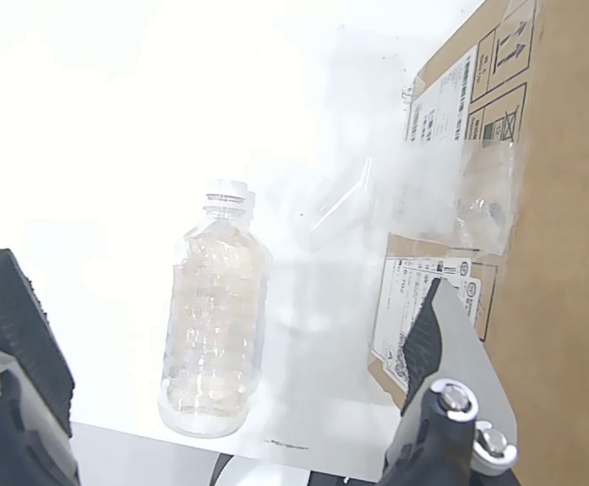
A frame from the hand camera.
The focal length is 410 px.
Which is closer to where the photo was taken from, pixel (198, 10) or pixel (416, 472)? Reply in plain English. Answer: In the comparison between pixel (198, 10) and pixel (416, 472), the closer to the camera is pixel (416, 472).
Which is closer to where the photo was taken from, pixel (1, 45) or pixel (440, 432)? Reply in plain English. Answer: In the comparison between pixel (1, 45) and pixel (440, 432), the closer to the camera is pixel (440, 432).
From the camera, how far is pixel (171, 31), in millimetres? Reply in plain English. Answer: Measured from the camera, pixel (171, 31) is 252 millimetres away.
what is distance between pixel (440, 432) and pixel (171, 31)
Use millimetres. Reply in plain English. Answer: A straight line from pixel (440, 432) to pixel (171, 31) would be 266 millimetres long.
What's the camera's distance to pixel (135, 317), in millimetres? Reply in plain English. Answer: Pixel (135, 317) has a depth from the camera of 271 millimetres.
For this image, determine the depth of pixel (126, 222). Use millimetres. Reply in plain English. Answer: The distance from the camera to pixel (126, 222) is 264 millimetres.
